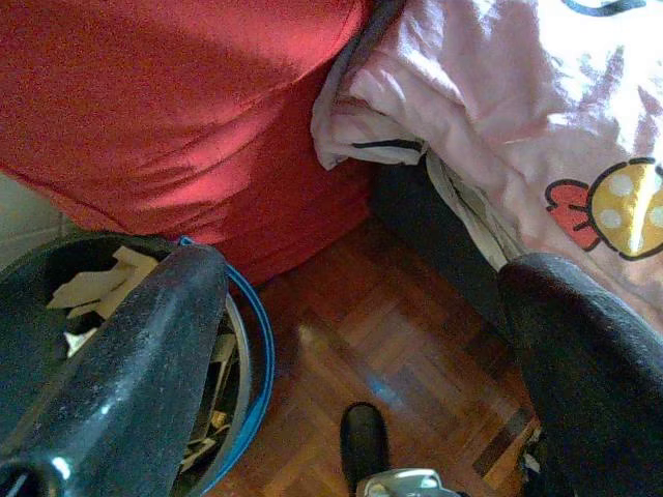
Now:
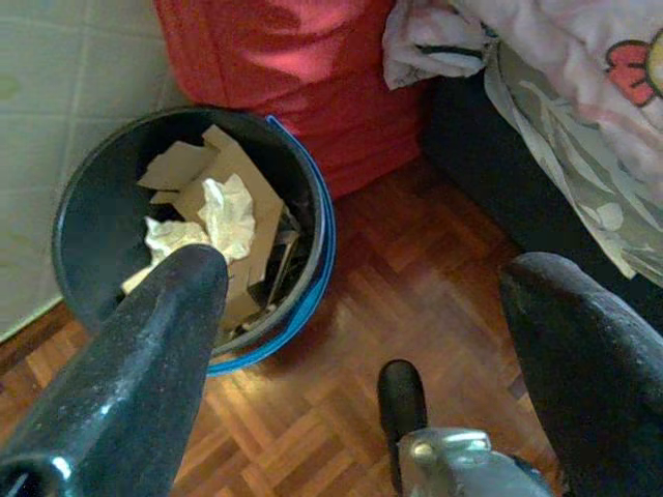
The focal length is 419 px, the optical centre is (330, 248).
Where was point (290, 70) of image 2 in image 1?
[197, 198]
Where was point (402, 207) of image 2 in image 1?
[356, 272]
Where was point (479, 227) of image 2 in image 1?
[437, 289]
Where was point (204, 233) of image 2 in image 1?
hidden
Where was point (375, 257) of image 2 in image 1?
[329, 330]
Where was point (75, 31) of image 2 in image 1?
out of view
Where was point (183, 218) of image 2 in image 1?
hidden
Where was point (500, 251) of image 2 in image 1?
[460, 315]
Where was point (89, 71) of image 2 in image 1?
out of view
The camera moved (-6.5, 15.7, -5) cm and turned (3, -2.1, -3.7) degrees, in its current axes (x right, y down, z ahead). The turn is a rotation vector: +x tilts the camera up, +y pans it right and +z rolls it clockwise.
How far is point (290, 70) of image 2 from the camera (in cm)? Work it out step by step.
In image 1: (197, 198)
Lens distortion: small
Corrected for the turn = (197, 198) rotated by (-3, 2.1, 3.7) degrees = (217, 213)
Disparity in y = 213 - 70 = 143 px
Pixels from centre = 213 - 248 = -35 px
Depth = (focal length · move down - pixels from centre · move ahead) / disparity = (419 · 15.7 - (-35) · (-5)) / 143 = (6578.3 - 175) / 143 = 6403.3 / 143 = 44.8 cm
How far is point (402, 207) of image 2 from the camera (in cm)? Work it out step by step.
In image 1: (356, 272)
Lens distortion: small
Corrected for the turn = (356, 272) rotated by (-3, 2.1, 3.7) degrees = (369, 296)
Disparity in y = 296 - 207 = 89 px
Pixels from centre = 296 - 248 = 48 px
Depth = (focal length · move down - pixels from centre · move ahead) / disparity = (419 · 15.7 - 48 · (-5)) / 89 = (6578.3 - (-240)) / 89 = 6818.3 / 89 = 76.6 cm
